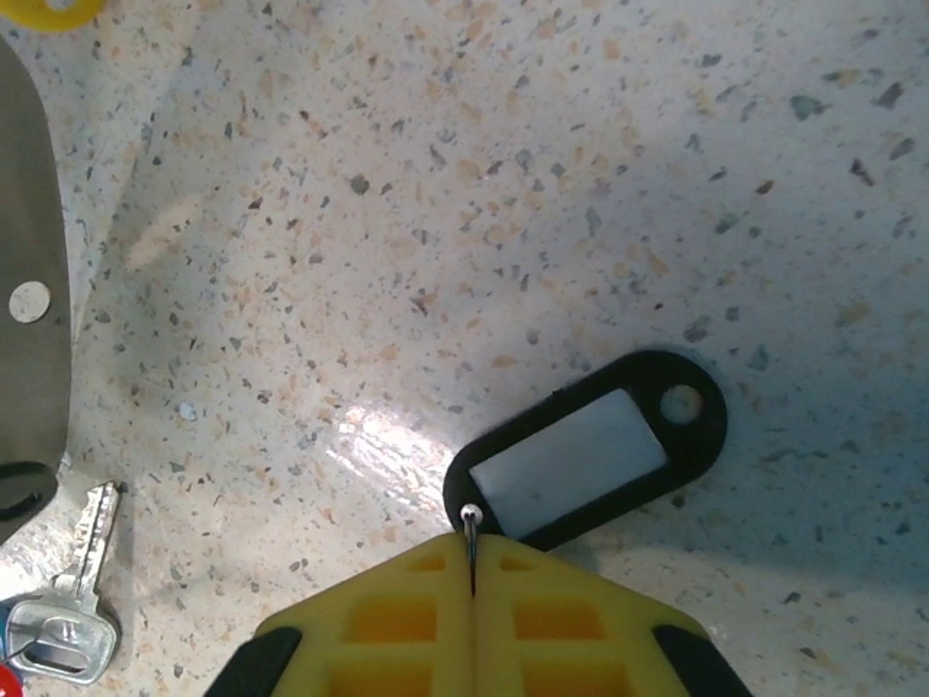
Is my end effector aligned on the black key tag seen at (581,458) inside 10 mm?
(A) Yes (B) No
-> (B) No
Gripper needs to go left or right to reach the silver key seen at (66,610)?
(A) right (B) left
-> (B) left
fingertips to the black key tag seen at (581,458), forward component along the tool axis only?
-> 1.0 cm.
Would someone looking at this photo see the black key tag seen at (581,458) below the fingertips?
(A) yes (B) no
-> (B) no
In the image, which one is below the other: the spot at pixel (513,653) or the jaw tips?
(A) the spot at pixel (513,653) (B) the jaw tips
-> (A) the spot at pixel (513,653)
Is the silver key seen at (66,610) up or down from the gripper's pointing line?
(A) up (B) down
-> (B) down
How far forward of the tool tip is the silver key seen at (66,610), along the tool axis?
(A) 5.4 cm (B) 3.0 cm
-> (B) 3.0 cm
